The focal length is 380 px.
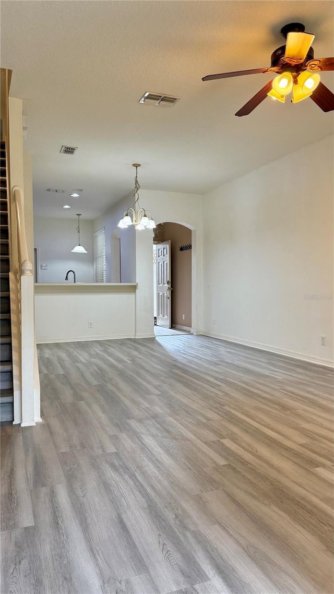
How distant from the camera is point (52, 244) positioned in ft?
35.8

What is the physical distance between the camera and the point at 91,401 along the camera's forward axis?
3455 millimetres

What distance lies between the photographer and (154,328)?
30.5 feet

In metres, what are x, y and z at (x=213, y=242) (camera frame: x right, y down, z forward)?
(0.92, -1.08, 7.48)

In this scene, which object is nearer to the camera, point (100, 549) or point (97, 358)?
point (100, 549)

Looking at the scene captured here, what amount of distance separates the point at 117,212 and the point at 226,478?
7206 millimetres

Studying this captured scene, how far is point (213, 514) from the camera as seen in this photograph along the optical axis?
5.80ft

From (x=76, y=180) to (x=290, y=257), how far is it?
12.8 ft

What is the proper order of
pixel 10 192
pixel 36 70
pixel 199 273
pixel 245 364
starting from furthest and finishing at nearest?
pixel 199 273
pixel 245 364
pixel 10 192
pixel 36 70

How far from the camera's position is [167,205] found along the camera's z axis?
295 inches

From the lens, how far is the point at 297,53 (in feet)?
8.29

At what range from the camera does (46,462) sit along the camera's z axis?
228 cm

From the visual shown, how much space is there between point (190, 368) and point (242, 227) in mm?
2921

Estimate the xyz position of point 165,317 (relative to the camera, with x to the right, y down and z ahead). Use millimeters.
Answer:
(-33, 506, 9531)

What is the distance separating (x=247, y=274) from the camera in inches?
252

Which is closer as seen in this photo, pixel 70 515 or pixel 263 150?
pixel 70 515

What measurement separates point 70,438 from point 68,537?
1.06 meters

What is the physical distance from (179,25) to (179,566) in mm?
3167

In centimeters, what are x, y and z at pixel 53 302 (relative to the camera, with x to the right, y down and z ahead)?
(-212, 10, 705)

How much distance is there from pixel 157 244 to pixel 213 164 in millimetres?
4272

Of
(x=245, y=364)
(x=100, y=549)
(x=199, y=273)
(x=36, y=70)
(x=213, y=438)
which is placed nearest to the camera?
(x=100, y=549)

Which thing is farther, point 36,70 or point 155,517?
point 36,70

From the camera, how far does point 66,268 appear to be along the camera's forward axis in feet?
36.6
